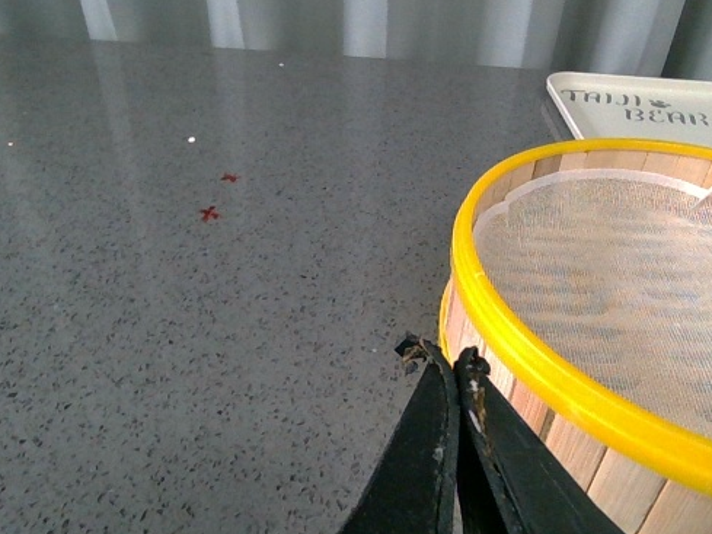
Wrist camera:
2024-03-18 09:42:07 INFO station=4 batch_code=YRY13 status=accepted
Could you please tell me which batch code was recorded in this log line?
The batch code recorded is YRY13.

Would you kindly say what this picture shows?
It shows a dark gripper in front of a round wooden container on a speckled surface, with a pale lettered item behind it.

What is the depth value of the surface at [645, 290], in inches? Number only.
10.5

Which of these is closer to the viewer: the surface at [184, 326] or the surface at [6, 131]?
surface at [184, 326]

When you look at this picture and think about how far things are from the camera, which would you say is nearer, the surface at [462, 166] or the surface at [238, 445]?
surface at [238, 445]

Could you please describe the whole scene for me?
A round, light wooden container with a bright rim and a woven-looking inside stands on a speckled grey surface, partly cut off at the right. Behind it is a pale item with lettering on it, and two small red marks are visible on the surface. The dark tips of a gripper reach in from the bottom, and a pale, ridged backdrop runs along the top.

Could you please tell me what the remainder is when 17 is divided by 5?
The remainder is 2.

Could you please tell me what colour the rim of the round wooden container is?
The rim is yellow.

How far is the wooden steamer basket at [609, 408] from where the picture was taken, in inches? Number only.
6.4

